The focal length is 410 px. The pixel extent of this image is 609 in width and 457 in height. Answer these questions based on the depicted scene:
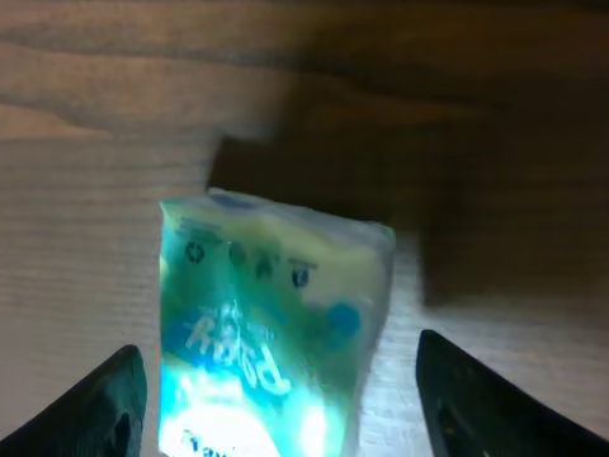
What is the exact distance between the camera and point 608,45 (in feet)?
0.289

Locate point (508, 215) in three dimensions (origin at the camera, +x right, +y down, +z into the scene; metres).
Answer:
(0.047, -0.003, 0.100)

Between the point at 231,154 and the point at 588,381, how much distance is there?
0.107 metres

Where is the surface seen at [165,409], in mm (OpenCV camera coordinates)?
(-34, 44, 98)

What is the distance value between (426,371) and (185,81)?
9.2 centimetres

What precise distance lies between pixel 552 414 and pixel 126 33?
12.4 centimetres

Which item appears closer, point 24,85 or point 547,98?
point 547,98

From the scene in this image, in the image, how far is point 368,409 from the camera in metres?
0.122

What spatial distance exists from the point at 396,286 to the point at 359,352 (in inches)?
1.17

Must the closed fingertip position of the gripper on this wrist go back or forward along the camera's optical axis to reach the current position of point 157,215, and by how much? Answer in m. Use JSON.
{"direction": "forward", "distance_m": 0.024}

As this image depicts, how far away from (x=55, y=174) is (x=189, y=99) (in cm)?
5.2

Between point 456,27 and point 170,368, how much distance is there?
0.100m

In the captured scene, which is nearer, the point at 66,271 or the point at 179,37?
the point at 179,37

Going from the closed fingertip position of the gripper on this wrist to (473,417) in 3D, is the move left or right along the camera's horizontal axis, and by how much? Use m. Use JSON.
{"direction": "right", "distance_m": 0.037}

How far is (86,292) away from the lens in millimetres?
131

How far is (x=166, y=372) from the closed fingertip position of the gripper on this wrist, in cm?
2.5

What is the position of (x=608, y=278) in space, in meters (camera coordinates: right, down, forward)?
(0.070, 0.012, 0.100)

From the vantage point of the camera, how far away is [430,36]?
3.67 inches

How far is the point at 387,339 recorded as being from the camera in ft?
0.377

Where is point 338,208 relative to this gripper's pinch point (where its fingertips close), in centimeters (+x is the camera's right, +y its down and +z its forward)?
(1.7, -4.0, 1.3)

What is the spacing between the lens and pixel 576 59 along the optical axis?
0.294ft

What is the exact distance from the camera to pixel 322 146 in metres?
0.104

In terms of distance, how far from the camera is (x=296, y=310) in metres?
0.082

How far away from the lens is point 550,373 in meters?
0.109
